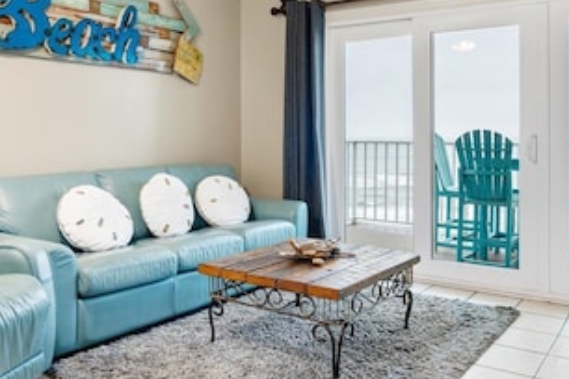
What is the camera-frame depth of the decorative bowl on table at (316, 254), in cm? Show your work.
Opposite edges: (280, 249), (353, 256)
Physical size parallel to the image plane ≈ 39.0 cm
Size in pixels = √((353 − 280)² + (256 − 249)²) = 73 px
Focal length ≈ 540 px
Distance = focal length × physical size / size in pixels = 540 × 39.0 / 73 = 288.5 cm
